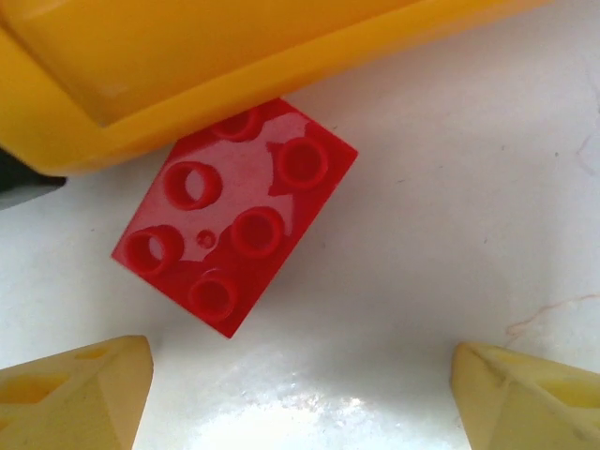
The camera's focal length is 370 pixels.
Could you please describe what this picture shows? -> A glossy red toy brick with round studs lies on a white surface, partly covered by a yellow-orange plastic object, with two yellow gripper fingers at the bottom corners.
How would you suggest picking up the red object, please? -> Grip it by two opposite sides, clear of the yellow-orange object.
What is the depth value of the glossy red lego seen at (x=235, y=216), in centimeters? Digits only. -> 7.4
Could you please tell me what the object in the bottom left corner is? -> A yellow gripper finger
